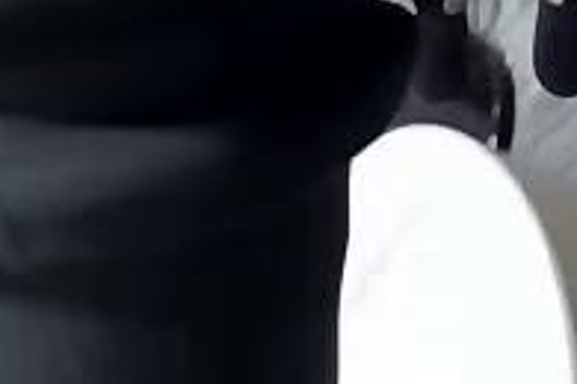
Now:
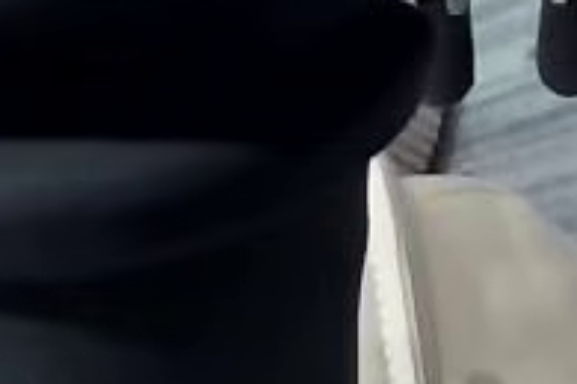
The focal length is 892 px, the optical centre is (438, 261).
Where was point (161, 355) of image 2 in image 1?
on the gripper
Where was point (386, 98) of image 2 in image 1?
on the gripper
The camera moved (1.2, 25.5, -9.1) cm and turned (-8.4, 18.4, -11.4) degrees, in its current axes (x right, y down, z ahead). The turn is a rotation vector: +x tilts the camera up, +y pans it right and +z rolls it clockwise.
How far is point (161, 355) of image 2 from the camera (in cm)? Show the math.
In image 1: it moves with the camera, so can't triangulate
Estimated depth ≈ 6.1 cm
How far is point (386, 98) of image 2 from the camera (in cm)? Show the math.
In image 1: it moves with the camera, so can't triangulate
Estimated depth ≈ 6.4 cm
